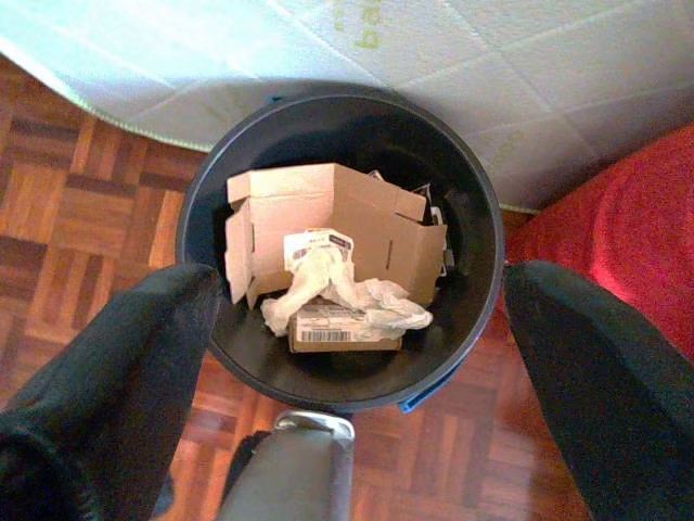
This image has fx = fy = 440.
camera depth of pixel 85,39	44.8 centimetres
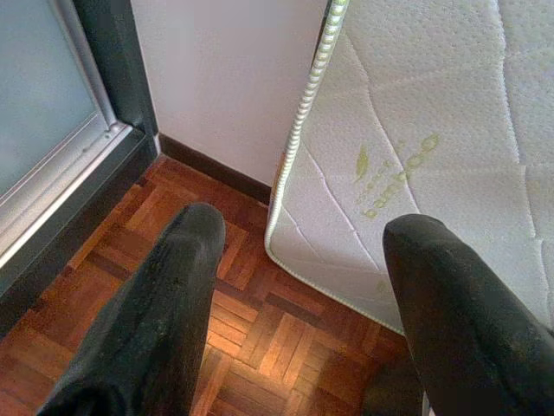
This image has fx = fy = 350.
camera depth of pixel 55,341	65.9 centimetres
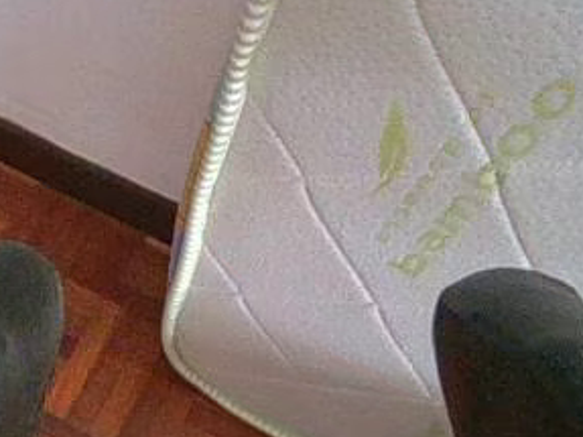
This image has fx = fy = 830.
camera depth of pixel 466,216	42.0 centimetres
